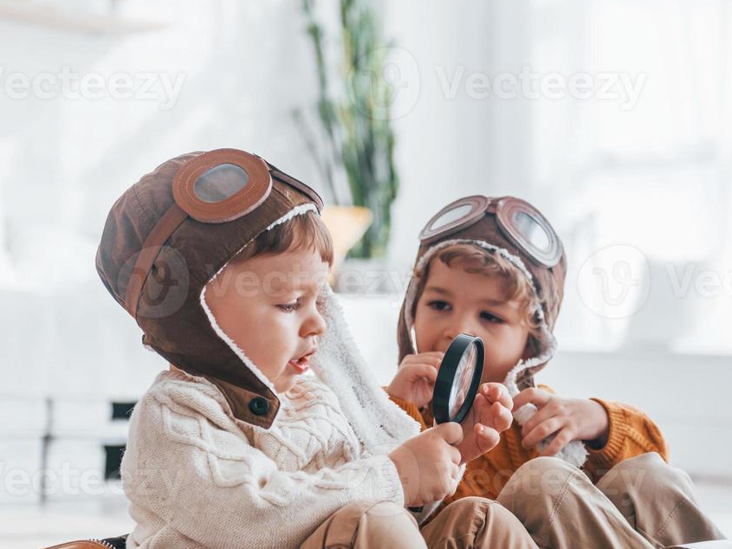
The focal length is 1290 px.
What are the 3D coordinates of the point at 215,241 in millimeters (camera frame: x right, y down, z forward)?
(-125, -28, 1083)

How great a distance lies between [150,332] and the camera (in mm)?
1118

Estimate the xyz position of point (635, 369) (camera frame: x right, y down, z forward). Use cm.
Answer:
(88, 31, 416)

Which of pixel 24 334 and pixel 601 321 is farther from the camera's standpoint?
pixel 601 321

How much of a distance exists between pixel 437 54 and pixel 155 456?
423 centimetres

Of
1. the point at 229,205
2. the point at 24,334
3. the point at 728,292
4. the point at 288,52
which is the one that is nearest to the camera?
the point at 229,205

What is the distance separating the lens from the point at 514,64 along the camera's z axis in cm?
511

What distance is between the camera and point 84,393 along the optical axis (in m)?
3.34

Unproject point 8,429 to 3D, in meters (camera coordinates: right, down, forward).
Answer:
(-0.89, 0.39, 3.26)

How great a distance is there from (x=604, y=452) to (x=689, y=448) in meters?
2.75

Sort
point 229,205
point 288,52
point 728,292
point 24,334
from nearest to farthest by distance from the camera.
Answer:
1. point 229,205
2. point 24,334
3. point 728,292
4. point 288,52

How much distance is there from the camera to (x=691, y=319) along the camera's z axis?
406cm

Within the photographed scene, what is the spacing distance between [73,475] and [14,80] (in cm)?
154

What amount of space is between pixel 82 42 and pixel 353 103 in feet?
3.31

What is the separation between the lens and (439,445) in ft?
3.56

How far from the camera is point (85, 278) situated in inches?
151

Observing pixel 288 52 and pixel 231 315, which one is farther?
pixel 288 52

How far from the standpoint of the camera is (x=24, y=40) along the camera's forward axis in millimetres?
4284

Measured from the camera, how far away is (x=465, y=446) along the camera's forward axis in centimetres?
117

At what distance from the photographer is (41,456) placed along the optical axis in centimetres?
331

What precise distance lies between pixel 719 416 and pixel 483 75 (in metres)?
1.92

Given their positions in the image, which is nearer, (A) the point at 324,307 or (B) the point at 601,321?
(A) the point at 324,307

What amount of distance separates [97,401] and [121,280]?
2314mm
